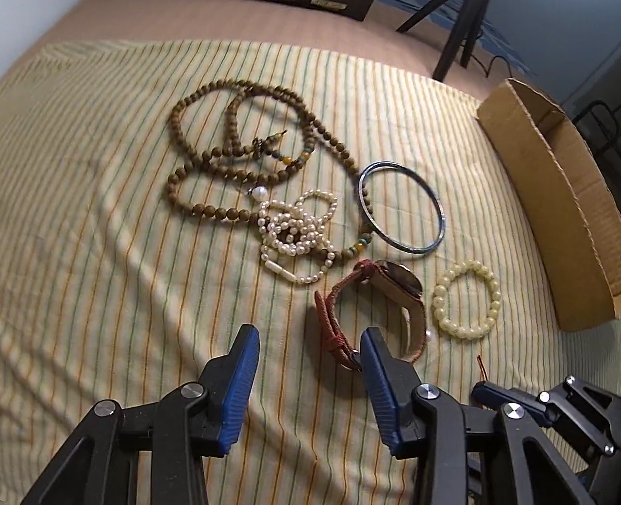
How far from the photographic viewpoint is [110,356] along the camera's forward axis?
12.3cm

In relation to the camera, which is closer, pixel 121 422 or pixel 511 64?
pixel 121 422

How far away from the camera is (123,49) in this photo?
0.652ft

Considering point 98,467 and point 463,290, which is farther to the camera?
point 463,290

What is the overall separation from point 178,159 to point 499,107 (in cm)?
30.2

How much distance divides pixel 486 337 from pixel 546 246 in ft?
0.40

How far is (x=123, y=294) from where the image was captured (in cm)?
13.6

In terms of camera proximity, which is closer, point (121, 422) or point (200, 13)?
point (121, 422)

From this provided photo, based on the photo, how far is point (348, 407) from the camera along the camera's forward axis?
0.14 m

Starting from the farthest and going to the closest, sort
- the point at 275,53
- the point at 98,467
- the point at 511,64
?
the point at 511,64
the point at 275,53
the point at 98,467

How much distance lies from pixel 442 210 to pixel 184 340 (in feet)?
0.62

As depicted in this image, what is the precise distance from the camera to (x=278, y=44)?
24.4cm

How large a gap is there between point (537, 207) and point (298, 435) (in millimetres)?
271

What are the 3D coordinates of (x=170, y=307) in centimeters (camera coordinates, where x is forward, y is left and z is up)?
(13.9, 7.2, -2.8)

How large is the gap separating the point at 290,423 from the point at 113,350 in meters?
0.10

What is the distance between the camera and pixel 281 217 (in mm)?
172

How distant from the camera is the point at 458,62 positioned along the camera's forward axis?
359mm

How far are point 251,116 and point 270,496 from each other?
0.24m

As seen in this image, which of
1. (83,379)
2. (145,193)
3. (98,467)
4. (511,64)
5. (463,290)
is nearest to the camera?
(98,467)

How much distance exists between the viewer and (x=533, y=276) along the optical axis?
0.21 metres

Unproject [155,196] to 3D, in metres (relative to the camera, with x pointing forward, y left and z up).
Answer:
(0.159, 0.092, 0.034)

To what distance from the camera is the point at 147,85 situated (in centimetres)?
19.0

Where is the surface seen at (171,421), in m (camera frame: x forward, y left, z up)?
(0.060, 0.035, -0.042)
